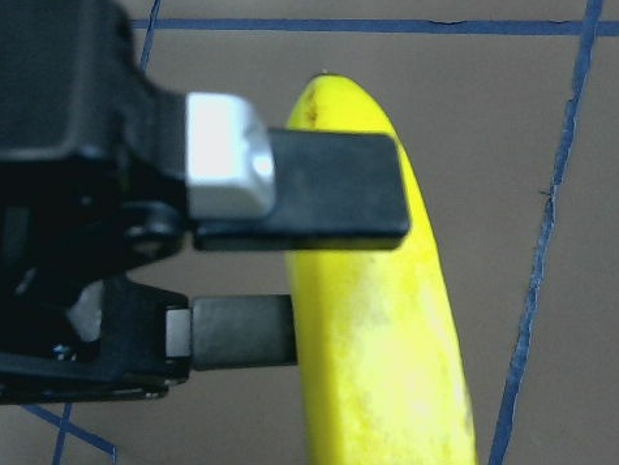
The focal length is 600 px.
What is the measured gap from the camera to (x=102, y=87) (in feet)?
0.32

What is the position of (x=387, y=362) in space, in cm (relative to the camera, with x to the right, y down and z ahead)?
(1.7, 2.8, 13.0)

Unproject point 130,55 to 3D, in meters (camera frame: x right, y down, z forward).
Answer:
(-0.030, -0.030, 0.104)

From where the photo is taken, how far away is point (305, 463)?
1.485 ft

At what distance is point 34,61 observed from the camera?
91mm

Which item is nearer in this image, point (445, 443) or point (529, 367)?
point (445, 443)

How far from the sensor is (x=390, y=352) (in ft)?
0.43

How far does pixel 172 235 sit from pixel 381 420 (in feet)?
0.19

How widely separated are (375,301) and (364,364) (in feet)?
0.05

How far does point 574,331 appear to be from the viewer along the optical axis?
14.45 inches

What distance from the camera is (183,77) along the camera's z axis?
22.11 inches

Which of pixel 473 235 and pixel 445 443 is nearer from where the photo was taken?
pixel 445 443

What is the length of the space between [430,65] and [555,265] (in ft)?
0.55

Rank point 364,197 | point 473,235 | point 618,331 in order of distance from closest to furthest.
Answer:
point 364,197 < point 618,331 < point 473,235

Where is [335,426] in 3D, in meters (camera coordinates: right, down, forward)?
(0.006, 0.041, 0.126)

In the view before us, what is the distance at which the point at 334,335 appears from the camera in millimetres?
132

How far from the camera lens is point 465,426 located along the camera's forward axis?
0.13 metres

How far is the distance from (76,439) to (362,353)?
1.750 feet

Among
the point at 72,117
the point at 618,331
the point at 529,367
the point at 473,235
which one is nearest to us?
the point at 72,117

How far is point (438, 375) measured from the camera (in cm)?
13.2

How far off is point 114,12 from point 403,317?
8.4cm

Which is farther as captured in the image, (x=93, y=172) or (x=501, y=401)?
(x=501, y=401)

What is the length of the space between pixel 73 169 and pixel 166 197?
2.0cm
